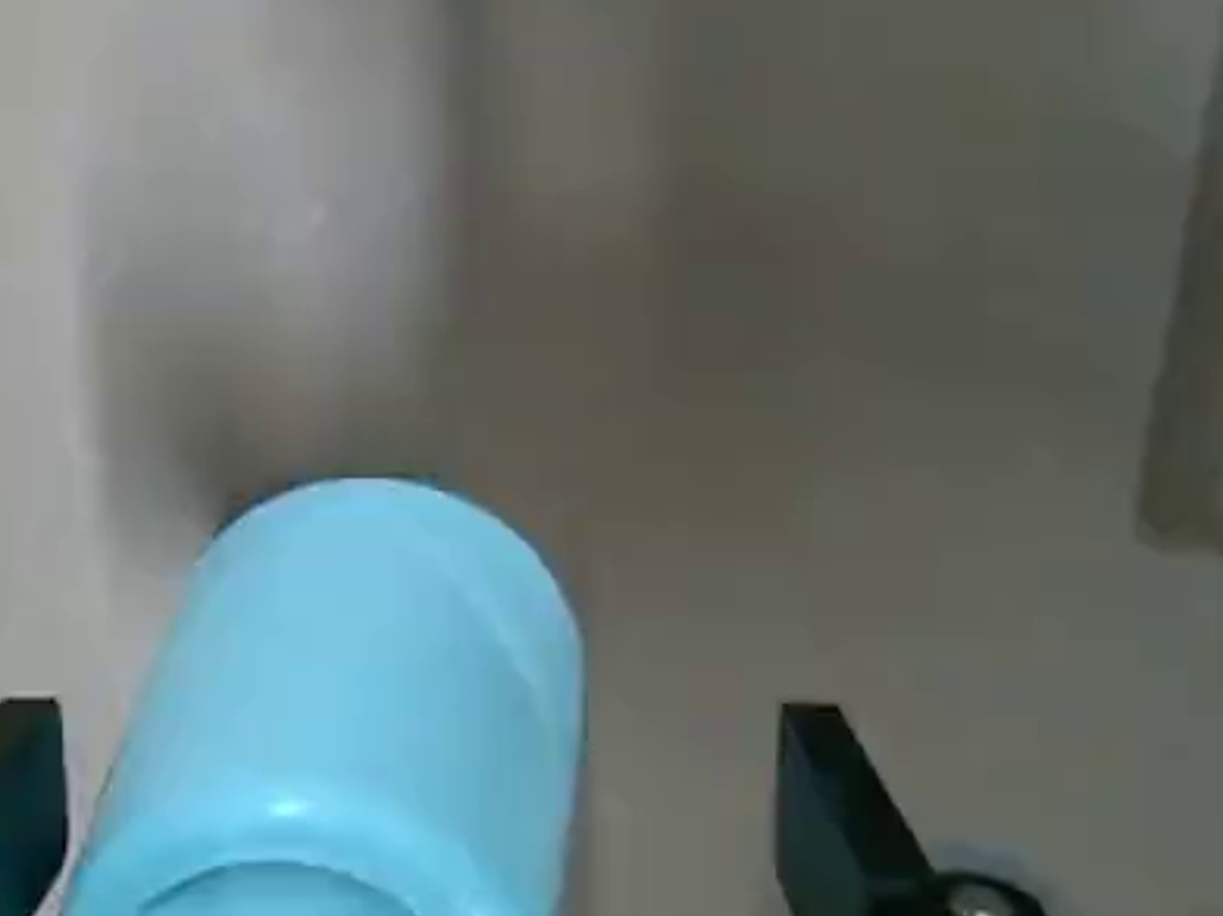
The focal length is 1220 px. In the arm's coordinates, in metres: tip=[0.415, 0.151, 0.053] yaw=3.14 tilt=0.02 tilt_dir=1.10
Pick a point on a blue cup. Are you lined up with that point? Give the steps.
Blue cup: pixel (326, 795)
Spot straight below the gripper: (429, 726)
Error right in the image ~ -0.009 m
Error up in the image ~ 0.007 m, ignoring height (the point only appears below the landing spot because of the viewpoint)
Image right, in the arm's axes = (cos(yaw), sin(yaw)) = (cos(3.14), sin(3.14)) = (-1.000, 0.002)
Image up, in the arm's axes = (-sin(yaw), cos(yaw)) = (-0.002, -1.000)
Move = error right * image right + error up * image up = -0.009 * (-1.000, 0.002) + 0.007 * (-0.002, -1.000) = (0.009, -0.007) m
Target = tip + move = (0.415, 0.151) + (0.009, -0.007) = (0.424, 0.144) m
Length of the move = sqrt(0.009**2 + (-0.007)**2) = 0.011 m
Lined up (within 0.02 m)? 0.011 < 0.02, so yes
